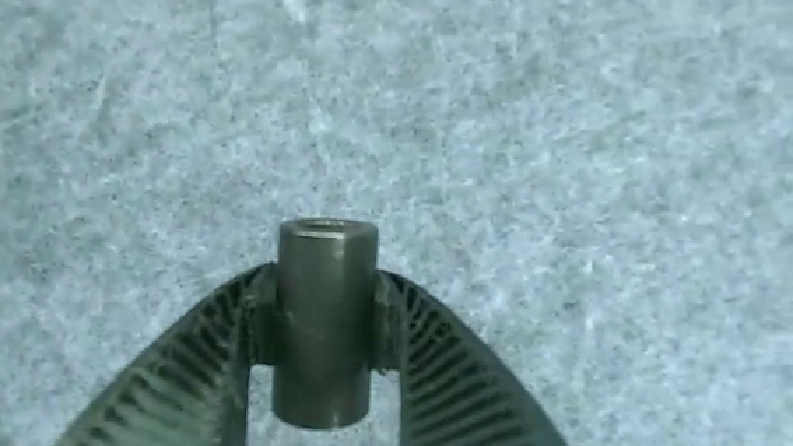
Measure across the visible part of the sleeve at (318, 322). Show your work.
True size ≈ 1.8 cm
Endpoints: (276, 322), (374, 324)
Size in pixels = √((374 - 276)² + (324 - 322)²) = 98 px
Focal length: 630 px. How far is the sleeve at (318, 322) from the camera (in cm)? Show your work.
Depth = focal length · true size / size in pixels = 630 · 1.8 / 98 = 11.6 cm
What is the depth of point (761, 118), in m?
0.148
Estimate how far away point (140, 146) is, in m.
0.163
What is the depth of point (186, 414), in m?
0.086
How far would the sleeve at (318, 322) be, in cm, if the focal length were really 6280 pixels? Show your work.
Depth = focal length · true size / size in pixels = 6280 · 1.8 / 98 = 115.3 cm
